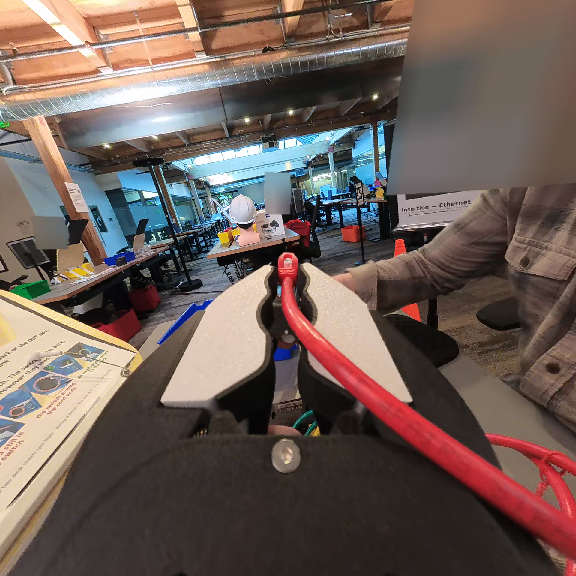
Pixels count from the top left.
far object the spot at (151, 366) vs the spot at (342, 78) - The spot at (342, 78)
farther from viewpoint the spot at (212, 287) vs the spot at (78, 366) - The spot at (212, 287)
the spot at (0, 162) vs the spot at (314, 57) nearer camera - The spot at (314, 57)
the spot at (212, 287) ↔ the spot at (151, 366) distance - 3.9 m
